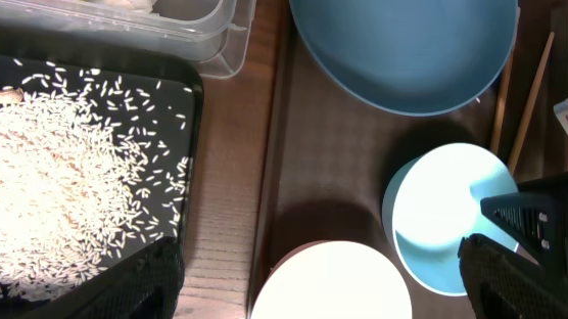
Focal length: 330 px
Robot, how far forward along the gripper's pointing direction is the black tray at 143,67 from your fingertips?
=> ~17.5cm
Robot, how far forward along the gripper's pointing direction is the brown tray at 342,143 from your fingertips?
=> ~18.7cm
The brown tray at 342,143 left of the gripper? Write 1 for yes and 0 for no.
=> 0
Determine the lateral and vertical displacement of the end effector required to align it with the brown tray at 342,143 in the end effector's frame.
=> 2.1cm right / 6.2cm down
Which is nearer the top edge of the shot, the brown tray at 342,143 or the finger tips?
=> The brown tray at 342,143
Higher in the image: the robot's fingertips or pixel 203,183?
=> Pixel 203,183
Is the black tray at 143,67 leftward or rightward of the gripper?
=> Left
